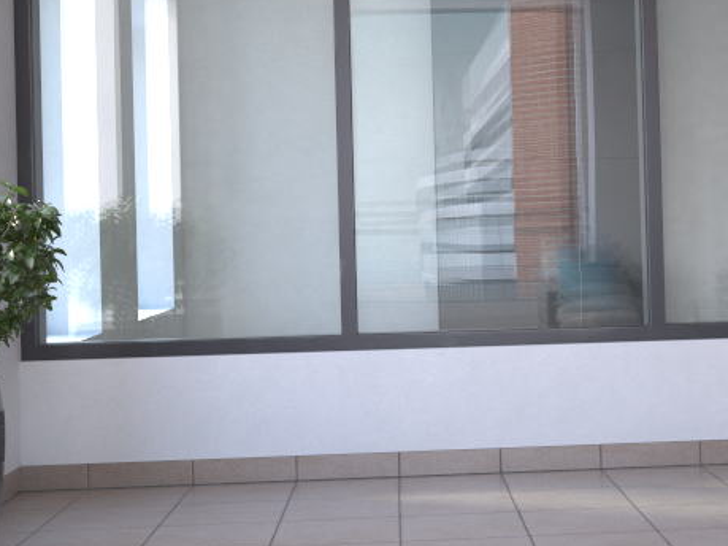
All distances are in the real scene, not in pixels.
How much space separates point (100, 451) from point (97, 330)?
0.47m

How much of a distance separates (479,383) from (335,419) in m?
0.58

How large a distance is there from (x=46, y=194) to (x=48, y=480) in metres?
1.11

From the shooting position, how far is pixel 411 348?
5.60 m

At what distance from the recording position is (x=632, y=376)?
5.54 metres

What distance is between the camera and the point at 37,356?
563 cm

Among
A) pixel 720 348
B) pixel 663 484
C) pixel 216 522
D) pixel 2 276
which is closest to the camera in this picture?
pixel 2 276

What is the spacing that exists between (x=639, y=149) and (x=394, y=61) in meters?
1.05

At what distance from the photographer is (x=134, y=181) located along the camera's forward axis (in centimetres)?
564

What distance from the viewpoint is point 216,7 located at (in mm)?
5615

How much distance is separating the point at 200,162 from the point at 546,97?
140 centimetres

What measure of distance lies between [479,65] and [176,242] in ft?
4.55

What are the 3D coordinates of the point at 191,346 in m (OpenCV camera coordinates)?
(-0.67, 0.29, 5.62)

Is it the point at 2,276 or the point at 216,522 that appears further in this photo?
the point at 216,522

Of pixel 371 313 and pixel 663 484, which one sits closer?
pixel 663 484

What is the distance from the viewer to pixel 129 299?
5645 millimetres

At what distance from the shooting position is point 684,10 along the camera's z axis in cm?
557

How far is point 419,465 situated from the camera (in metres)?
5.57

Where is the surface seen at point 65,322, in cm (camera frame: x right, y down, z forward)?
(-116, 19, 565)

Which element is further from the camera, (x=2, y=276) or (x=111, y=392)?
(x=111, y=392)

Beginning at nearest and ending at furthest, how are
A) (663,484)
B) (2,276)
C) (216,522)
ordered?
(2,276) → (216,522) → (663,484)

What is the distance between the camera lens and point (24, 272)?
4.12 metres

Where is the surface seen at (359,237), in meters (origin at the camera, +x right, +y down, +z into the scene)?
(-0.02, -0.14, 5.62)
